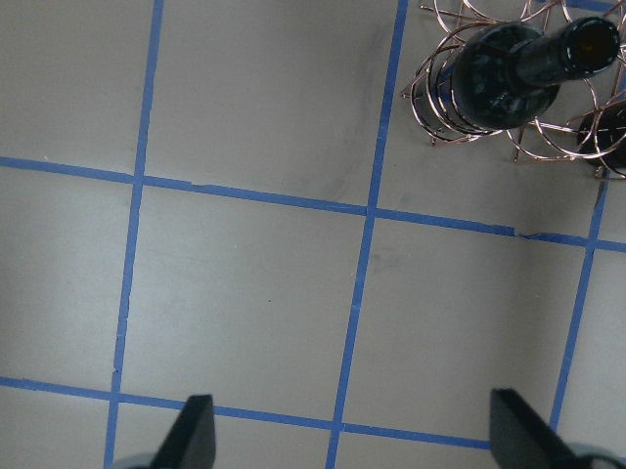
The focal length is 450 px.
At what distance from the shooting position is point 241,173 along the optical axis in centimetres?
46.9

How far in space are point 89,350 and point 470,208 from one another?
43.5 cm

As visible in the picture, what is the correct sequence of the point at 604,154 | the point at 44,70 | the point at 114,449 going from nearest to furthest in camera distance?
the point at 604,154
the point at 44,70
the point at 114,449

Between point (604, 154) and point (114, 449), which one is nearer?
point (604, 154)

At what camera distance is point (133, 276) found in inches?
18.86

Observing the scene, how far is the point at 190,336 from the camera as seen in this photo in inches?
19.15

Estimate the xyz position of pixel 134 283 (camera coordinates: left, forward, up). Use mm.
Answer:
(196, 480, -55)

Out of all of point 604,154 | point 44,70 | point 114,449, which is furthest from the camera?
point 114,449

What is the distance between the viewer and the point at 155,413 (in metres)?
0.495

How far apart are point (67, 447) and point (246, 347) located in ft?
0.762

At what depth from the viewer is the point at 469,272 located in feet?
1.581

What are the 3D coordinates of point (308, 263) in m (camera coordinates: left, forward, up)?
(0.011, 0.479, -0.034)

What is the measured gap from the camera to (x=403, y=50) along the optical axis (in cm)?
45.7

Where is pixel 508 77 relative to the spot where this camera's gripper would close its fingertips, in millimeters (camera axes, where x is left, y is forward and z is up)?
(-108, 124, 157)

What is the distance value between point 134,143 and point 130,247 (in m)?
0.109

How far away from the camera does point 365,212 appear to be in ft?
1.556

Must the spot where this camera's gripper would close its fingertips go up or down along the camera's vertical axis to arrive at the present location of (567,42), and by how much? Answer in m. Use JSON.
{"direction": "up", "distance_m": 0.151}

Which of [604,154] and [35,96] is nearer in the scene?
[604,154]

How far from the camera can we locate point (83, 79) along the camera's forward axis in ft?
1.502

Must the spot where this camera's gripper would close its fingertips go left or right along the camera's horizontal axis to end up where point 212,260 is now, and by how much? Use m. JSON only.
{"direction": "left", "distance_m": 0.123}

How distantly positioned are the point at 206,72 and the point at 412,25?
0.213m

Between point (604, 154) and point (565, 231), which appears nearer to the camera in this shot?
point (604, 154)

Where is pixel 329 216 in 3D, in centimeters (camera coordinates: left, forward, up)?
(-1.1, 47.4, 1.6)

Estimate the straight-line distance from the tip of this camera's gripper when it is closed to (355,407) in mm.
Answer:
364

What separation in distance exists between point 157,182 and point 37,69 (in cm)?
16.4

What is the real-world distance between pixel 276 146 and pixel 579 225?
330mm

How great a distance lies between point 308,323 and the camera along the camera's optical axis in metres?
0.486
